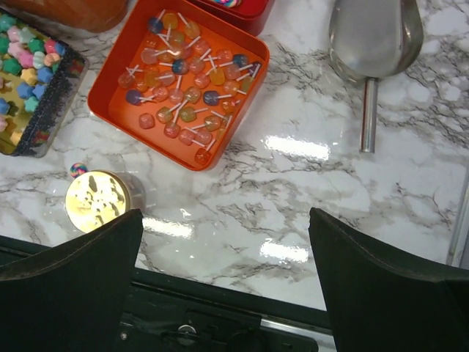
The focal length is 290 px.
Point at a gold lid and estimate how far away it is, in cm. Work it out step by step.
Position in the image: (97, 198)
Edges: (67, 213), (122, 183)
Size in pixels = sqrt((122 - 67)^2 + (213 - 183)^2) = 63 px
Actual size: about 8.4 cm
Depth = focal length * actual size / size in pixels = 290 * 8.4 / 63 = 38.7 cm
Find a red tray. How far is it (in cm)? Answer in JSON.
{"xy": [248, 16], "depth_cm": 36.1}
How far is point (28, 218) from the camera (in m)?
0.439
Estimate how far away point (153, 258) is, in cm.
42.9
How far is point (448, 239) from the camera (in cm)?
40.3
